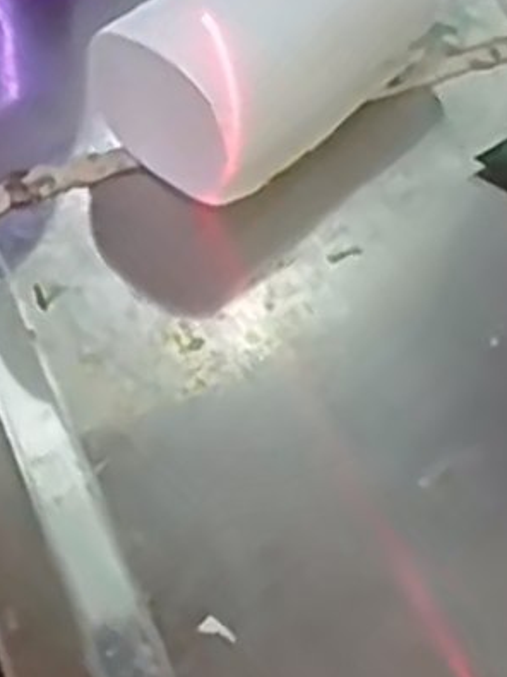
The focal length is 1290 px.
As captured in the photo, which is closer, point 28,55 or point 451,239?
point 28,55

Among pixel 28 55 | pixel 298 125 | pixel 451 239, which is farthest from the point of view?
pixel 451 239

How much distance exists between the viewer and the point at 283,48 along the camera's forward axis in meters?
0.504

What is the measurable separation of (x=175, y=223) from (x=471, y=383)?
25.1 centimetres

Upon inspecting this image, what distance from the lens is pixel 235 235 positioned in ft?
1.678

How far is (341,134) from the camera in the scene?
53.0cm

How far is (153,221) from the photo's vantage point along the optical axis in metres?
0.514

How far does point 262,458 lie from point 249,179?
25.0 cm

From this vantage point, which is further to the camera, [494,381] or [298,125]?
[494,381]

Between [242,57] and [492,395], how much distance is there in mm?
286

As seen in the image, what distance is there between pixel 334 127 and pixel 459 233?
170 millimetres

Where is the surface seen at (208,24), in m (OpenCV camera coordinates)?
(-0.016, -0.113, 0.463)

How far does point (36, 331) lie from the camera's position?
18.18 inches

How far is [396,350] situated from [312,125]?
21.1cm

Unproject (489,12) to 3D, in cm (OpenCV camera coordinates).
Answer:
(10.8, -14.9, 57.8)

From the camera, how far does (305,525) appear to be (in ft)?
2.353

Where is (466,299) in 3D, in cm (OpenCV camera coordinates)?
(11.4, -2.1, 68.3)

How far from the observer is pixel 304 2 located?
0.503m

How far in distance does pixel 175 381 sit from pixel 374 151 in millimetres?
148

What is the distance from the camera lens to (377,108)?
1.761ft

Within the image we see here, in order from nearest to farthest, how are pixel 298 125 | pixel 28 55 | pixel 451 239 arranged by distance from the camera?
1. pixel 298 125
2. pixel 28 55
3. pixel 451 239

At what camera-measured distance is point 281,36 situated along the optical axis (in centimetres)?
50.4
